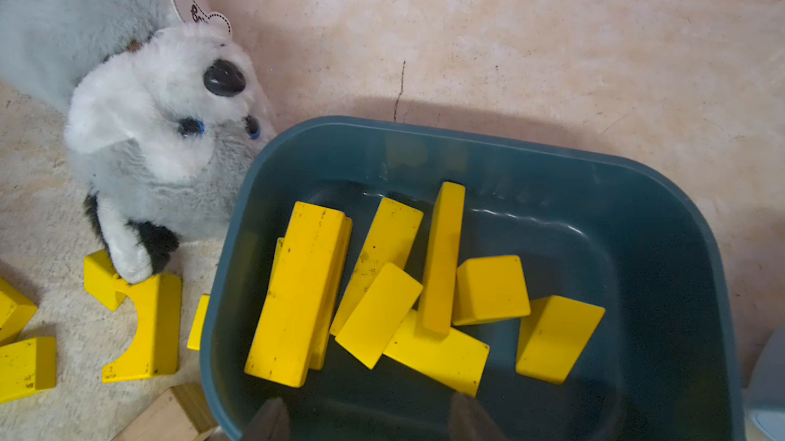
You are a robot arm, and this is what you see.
(1) Which side of the yellow block at column 3, row 374, right or left in the image, would need padding to protect it from a sideways knock against the yellow brick at column 557, row 330?
Solution: right
(2) If the gripper drifted off the yellow brick at column 557, row 330 and ended up over the yellow block at column 3, row 374, which way did it drift, right or left?
Solution: left
